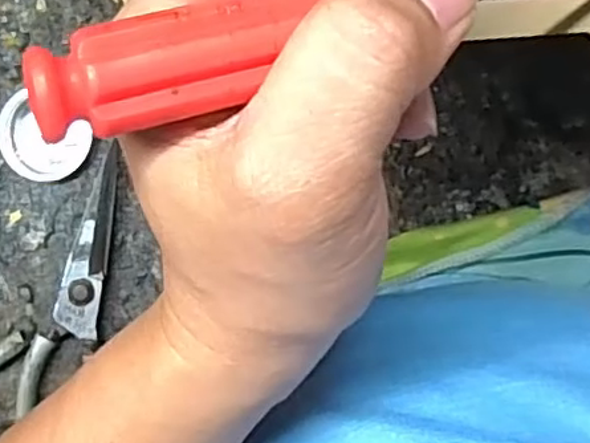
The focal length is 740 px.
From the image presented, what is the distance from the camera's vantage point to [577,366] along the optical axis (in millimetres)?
268

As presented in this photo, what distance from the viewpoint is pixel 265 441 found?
264 millimetres

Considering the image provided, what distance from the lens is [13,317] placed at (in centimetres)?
35.7

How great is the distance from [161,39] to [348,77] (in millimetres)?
36

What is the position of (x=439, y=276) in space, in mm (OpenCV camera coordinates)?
(61, 22, 361)

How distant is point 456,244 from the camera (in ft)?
1.139

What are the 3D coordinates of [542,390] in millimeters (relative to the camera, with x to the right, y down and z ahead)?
(73, 50, 260)

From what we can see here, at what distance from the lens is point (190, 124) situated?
0.155 meters

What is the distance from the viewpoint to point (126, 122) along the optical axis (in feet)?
0.464

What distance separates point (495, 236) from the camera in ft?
1.126

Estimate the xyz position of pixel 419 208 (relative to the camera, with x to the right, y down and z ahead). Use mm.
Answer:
(53, -7, 354)

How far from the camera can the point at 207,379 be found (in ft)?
0.630

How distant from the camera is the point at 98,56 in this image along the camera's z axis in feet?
0.447

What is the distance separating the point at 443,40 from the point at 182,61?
0.163ft
